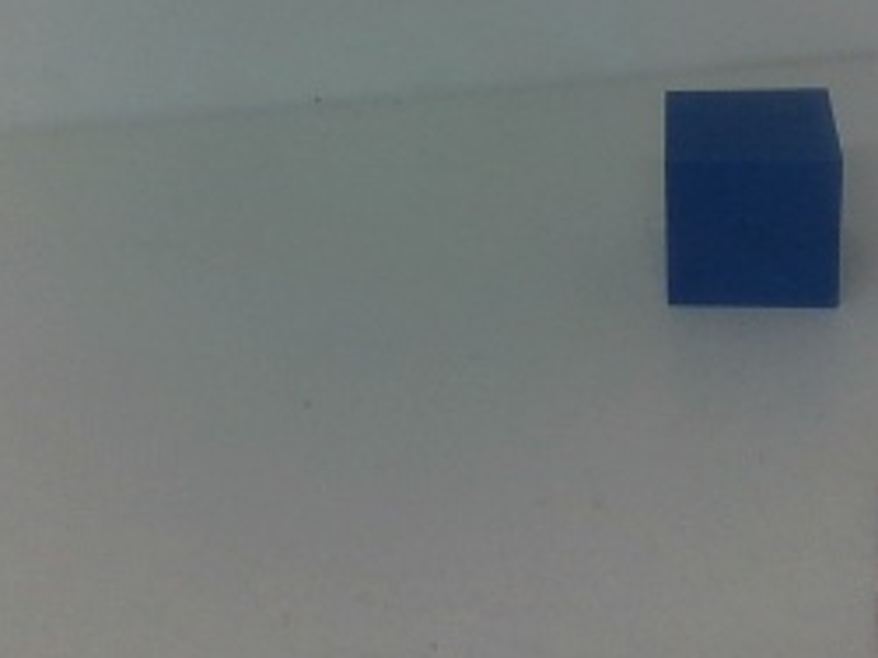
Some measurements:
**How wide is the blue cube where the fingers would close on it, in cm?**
~5.0 cm

